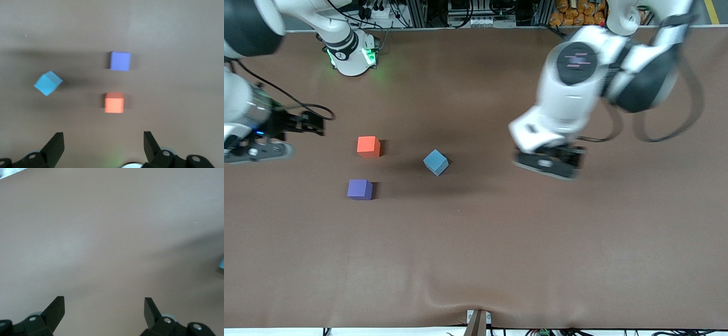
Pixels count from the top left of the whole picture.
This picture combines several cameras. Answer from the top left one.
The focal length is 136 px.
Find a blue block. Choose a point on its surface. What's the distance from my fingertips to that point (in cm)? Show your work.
Where the fingertips would meet: at (104, 133), depth ~ 16.4 cm
Blue block: at (48, 83), depth ~ 48.3 cm
Forward = object depth - fingertip depth = 48.3 - 16.4 = 31.9 cm
Right of the fingertips ~ -22.1 cm
Down from the fingertips ~ -6.5 cm
Straight-line distance = sqrt(forward**2 + right**2 + down**2) = sqrt(31.9**2 + (-22.1)**2 + (-6.5)**2) = 39.3 cm
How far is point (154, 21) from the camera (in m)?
0.468
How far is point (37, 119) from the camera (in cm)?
60.9
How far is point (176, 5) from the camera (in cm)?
45.0
